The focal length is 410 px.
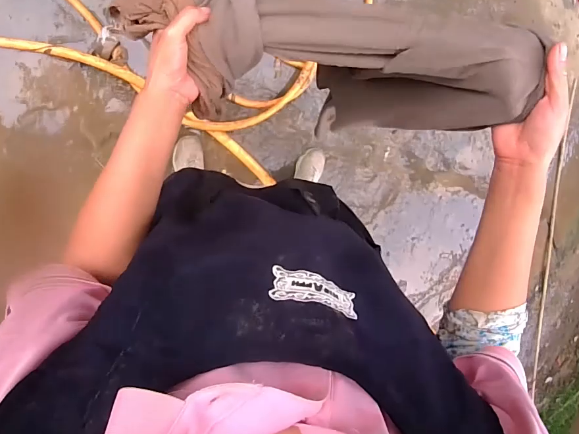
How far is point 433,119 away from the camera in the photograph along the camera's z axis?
412mm

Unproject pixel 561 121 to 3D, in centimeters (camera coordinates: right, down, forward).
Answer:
(23.9, -7.7, 28.7)

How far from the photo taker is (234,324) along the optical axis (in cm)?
23.1

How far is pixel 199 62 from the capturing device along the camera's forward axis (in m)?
0.413

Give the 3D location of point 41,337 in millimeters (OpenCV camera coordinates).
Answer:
(-159, 82, 219)

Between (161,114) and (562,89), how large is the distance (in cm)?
38.6

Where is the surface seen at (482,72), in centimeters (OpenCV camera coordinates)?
(17.1, -12.2, 30.8)

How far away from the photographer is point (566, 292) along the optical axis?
209.4 centimetres

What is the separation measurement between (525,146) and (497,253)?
10.6 centimetres

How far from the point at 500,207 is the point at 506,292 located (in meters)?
0.087

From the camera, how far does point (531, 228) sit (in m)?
0.339

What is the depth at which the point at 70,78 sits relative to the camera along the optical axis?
3.658 ft

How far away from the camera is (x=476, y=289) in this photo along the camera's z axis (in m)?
0.378

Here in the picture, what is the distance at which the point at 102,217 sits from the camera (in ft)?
1.210

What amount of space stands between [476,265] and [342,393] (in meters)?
0.246

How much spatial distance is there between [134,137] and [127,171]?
0.035 metres

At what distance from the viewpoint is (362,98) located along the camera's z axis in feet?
1.661
